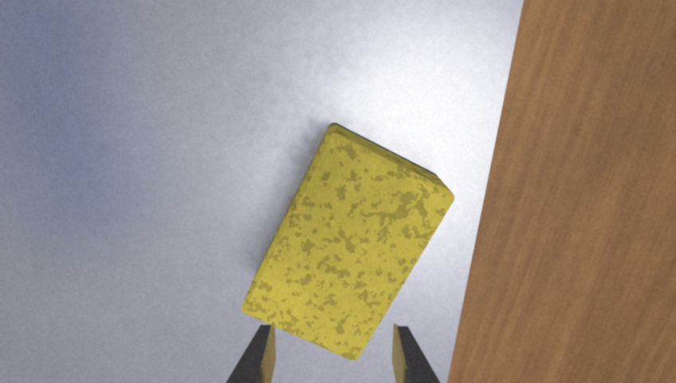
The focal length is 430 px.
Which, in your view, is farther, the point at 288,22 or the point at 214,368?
the point at 214,368

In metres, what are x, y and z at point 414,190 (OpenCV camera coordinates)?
(0.032, -0.001, 0.182)

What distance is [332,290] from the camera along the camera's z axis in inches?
7.69

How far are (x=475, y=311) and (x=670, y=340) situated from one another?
11.2 centimetres

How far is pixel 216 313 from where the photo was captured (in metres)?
0.24

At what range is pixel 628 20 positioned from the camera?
19.8 cm

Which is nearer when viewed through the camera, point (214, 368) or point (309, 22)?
point (309, 22)

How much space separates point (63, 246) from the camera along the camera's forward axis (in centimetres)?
23.2

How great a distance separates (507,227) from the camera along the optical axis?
226mm

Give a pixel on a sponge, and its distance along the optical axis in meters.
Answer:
(347, 242), 0.189 meters

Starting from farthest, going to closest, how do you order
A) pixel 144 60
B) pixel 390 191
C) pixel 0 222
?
pixel 0 222 > pixel 144 60 > pixel 390 191

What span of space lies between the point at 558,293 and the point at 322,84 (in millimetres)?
168

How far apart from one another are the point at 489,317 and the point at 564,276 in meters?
0.05

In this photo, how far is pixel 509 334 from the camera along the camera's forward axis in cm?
24.3

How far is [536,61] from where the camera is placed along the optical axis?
0.20 m

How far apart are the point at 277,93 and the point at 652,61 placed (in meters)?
0.18

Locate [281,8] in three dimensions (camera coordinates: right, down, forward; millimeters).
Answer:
(-26, -84, 198)

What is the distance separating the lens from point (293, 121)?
212 mm
